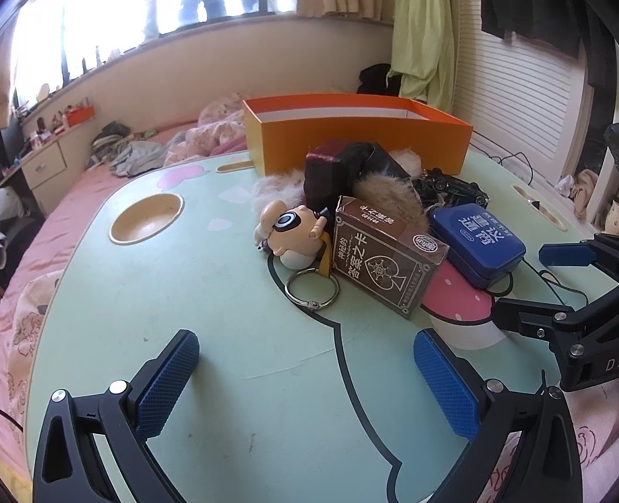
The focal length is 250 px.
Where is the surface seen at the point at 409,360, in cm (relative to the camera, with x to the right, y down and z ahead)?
(4.7, 5.1, 10.5)

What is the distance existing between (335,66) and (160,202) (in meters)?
1.392

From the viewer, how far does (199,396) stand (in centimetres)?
9.1

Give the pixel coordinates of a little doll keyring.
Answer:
(292, 236)

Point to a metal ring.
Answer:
(312, 286)

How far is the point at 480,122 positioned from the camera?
747 millimetres

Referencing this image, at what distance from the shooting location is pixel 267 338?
0.116m

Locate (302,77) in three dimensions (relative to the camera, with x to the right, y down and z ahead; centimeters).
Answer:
(-3.8, -96.9, 117.1)

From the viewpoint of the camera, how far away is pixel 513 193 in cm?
24.9

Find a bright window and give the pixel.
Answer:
(142,17)

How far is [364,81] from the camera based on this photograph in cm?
115.3

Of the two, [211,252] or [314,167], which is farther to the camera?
[211,252]

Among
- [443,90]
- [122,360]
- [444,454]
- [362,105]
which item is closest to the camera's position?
[444,454]

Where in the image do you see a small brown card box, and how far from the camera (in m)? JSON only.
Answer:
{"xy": [384, 255], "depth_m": 0.114}

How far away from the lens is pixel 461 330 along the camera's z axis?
0.377 ft

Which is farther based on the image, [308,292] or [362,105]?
[362,105]

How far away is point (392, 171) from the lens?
162 millimetres

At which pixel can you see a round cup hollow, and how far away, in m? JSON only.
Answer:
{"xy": [146, 218], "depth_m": 0.203}

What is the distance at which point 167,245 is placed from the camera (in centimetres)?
16.6

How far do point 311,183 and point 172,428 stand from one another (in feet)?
0.474

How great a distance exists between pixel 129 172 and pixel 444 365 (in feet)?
3.597

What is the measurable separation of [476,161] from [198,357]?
42.8 centimetres
